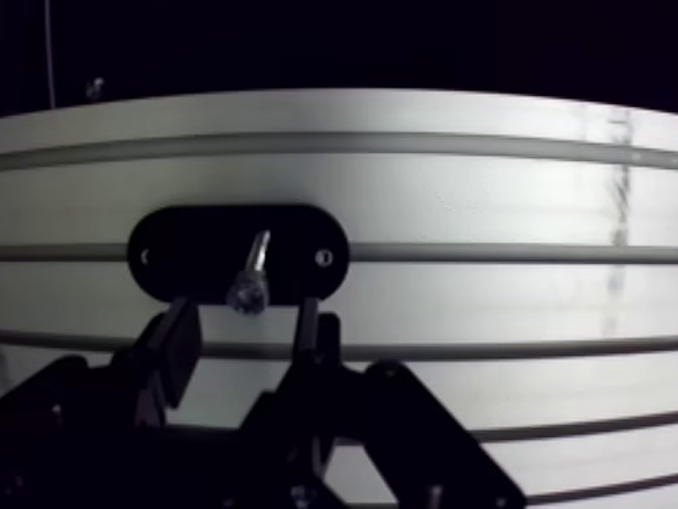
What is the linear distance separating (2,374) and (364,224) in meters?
0.23

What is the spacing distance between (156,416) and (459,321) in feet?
0.52

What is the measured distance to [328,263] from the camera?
0.23 metres

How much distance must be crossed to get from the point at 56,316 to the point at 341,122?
0.593 ft

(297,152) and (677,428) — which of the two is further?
(677,428)

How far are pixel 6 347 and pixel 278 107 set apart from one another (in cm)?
20.9

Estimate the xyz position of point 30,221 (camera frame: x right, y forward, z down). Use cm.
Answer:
(-16.3, 23.8, -1.8)

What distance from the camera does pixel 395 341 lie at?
0.806ft

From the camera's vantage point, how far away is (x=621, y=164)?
0.22 metres

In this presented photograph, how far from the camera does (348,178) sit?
230 millimetres

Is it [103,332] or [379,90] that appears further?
[103,332]

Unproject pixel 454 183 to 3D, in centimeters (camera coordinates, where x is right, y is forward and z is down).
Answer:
(5.2, 22.9, -3.2)

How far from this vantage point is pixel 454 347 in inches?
9.90

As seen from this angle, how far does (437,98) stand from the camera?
8.69 inches

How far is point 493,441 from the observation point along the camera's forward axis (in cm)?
26.1

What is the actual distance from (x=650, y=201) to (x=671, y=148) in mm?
30

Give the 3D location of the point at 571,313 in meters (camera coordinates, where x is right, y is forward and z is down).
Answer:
(0.117, 0.241, 0.029)

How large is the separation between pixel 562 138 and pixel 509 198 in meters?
0.04

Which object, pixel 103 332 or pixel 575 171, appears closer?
pixel 575 171

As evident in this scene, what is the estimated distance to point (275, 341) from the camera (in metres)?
0.25

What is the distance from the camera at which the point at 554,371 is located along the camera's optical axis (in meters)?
0.25
